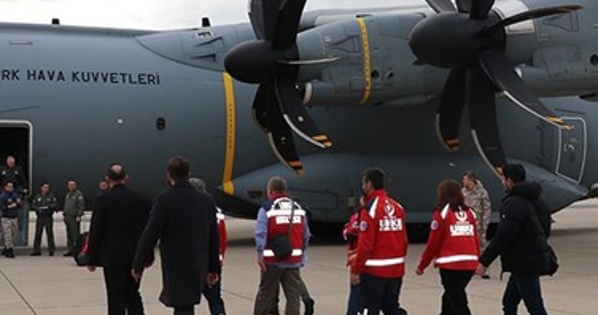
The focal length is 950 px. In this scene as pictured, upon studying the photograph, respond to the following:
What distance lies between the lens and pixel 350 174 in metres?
18.4

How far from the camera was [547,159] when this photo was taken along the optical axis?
2012cm

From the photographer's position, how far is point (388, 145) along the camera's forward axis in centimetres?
1872

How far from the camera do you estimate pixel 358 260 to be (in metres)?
7.18

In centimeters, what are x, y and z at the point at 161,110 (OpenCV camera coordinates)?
(-254, -87, 1751)

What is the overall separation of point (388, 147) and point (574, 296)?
8.10 m

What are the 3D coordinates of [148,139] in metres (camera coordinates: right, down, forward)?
(-2.76, -0.34, 17.38)

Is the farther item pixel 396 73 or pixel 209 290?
pixel 396 73

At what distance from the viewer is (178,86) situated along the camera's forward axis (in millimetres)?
17764

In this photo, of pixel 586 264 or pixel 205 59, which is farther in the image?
pixel 205 59

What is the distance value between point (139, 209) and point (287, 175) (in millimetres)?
10350

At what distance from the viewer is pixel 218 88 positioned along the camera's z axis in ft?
59.1

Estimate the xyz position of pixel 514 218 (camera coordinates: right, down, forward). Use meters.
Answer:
(1.60, 0.45, 7.16)

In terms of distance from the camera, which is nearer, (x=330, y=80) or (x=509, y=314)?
(x=509, y=314)

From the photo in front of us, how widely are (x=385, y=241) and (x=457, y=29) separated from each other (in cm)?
809

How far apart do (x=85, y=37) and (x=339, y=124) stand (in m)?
5.15

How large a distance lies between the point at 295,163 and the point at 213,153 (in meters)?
2.46

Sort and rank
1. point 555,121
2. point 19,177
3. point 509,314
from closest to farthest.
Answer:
point 509,314
point 555,121
point 19,177

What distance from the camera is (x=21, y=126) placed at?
1663 centimetres

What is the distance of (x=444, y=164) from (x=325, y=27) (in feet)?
15.1

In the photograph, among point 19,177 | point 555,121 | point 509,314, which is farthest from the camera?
point 19,177

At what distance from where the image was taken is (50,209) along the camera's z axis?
16.7 metres

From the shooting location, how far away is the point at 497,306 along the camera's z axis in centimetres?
1026
